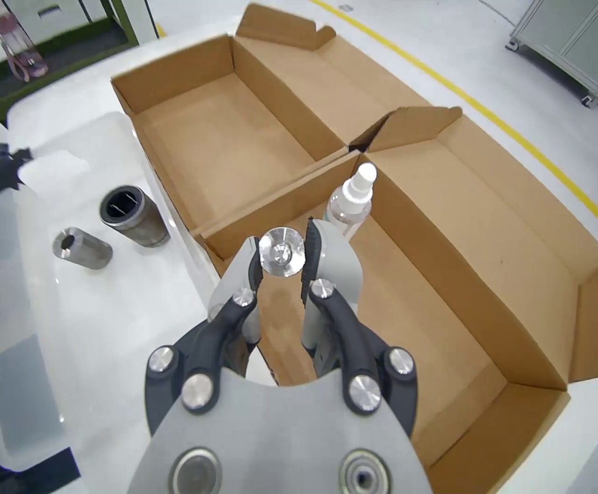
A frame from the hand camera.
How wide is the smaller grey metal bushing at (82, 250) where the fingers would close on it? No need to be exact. 0.04 metres or so.
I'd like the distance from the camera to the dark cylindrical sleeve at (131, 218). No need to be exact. Looks like 0.23 metres.
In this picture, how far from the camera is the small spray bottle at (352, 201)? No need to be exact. The depth is 0.19 metres.
